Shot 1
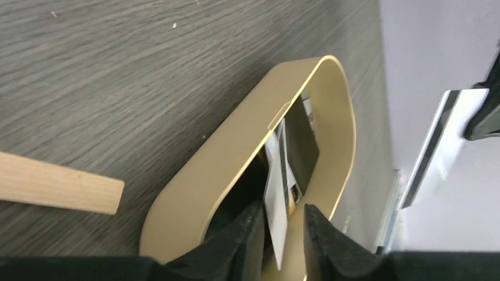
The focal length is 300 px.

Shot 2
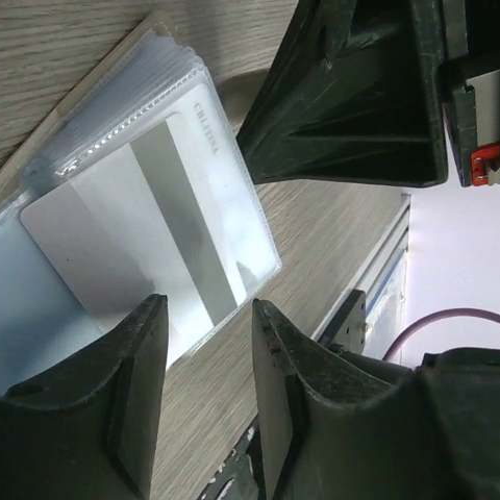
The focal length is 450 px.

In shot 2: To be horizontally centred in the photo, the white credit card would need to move right.
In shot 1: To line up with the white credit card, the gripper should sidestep right.
